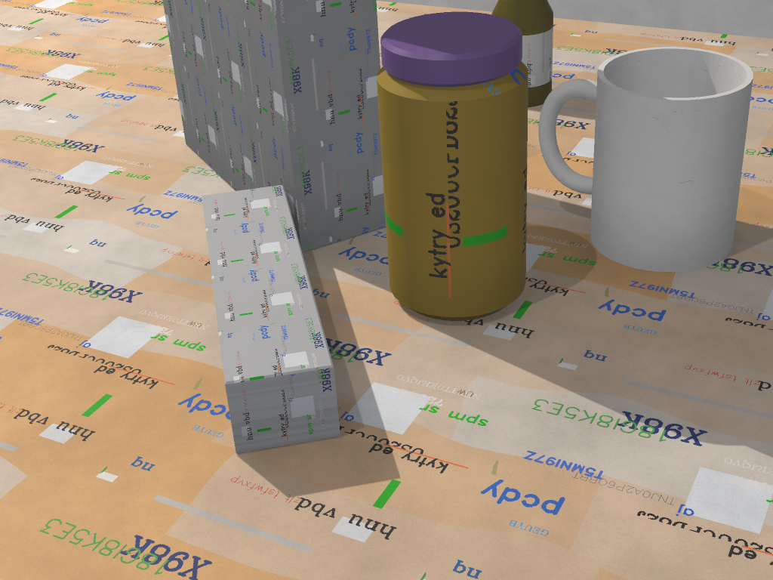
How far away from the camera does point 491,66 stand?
49.1cm

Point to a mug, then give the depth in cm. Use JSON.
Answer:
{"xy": [660, 155], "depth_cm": 55.6}

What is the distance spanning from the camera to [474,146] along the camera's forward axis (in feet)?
1.655

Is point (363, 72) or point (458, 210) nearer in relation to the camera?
point (458, 210)

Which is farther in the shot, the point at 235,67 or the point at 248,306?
the point at 235,67

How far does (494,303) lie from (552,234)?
3.85 inches

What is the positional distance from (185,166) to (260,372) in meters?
0.312

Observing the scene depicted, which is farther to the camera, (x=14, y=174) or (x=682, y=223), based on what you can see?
(x=14, y=174)

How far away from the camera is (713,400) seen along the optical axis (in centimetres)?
49.2

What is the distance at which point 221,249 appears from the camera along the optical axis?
21.95 inches

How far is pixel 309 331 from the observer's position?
488 mm

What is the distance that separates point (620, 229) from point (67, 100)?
47.6cm

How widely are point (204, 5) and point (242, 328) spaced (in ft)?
0.807

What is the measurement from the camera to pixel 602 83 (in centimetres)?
56.8

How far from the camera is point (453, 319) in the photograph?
0.555 m

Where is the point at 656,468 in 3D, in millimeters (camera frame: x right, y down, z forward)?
(111, 74, 455)

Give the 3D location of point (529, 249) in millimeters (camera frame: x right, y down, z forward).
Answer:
(80, -23, 618)

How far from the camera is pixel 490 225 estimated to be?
52.8 centimetres

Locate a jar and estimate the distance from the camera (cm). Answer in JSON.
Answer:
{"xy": [454, 162], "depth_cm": 50.8}
